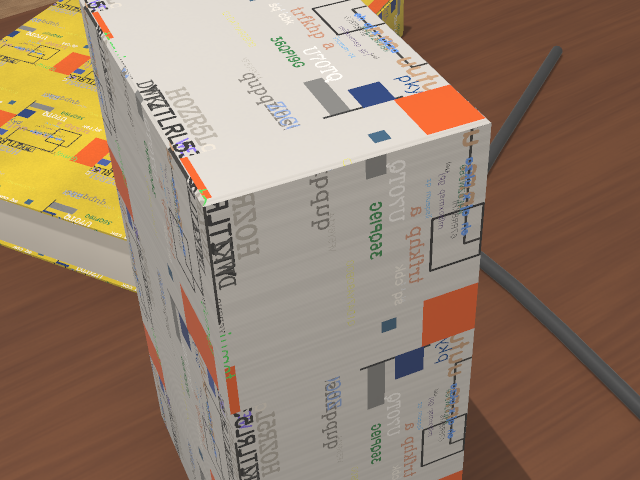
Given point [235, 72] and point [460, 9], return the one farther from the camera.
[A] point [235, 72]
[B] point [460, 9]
B
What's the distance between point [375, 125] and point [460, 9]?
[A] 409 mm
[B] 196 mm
A
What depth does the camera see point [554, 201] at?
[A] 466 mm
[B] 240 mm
A
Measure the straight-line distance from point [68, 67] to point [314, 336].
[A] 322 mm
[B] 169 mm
A
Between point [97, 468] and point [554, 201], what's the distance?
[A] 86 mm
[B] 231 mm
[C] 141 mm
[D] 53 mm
B
